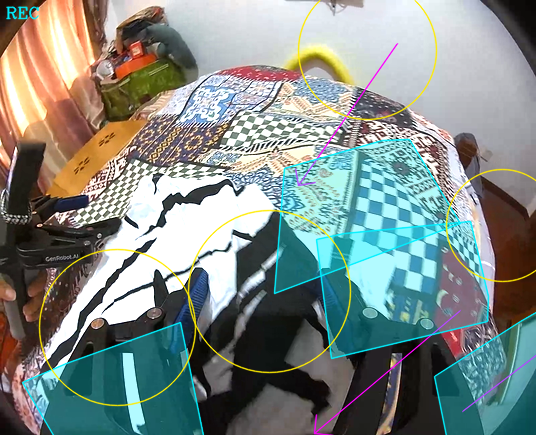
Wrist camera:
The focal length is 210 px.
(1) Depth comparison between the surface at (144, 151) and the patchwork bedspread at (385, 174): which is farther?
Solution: The surface at (144, 151).
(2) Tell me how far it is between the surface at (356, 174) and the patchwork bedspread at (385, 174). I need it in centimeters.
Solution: 4.0 centimetres.
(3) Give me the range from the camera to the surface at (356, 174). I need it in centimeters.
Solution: 19.9 centimetres.
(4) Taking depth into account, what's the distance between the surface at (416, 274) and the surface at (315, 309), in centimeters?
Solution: 10.0 centimetres.
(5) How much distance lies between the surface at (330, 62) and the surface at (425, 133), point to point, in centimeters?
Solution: 90.8 centimetres.
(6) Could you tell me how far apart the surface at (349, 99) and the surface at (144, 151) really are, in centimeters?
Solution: 47.1 centimetres.
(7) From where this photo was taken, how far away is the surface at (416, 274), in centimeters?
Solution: 13.0 centimetres.
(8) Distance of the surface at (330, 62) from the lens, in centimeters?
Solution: 85.9 centimetres.
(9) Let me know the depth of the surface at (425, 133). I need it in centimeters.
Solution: 30.1 centimetres.
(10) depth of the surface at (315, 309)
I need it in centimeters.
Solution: 10.3 centimetres.
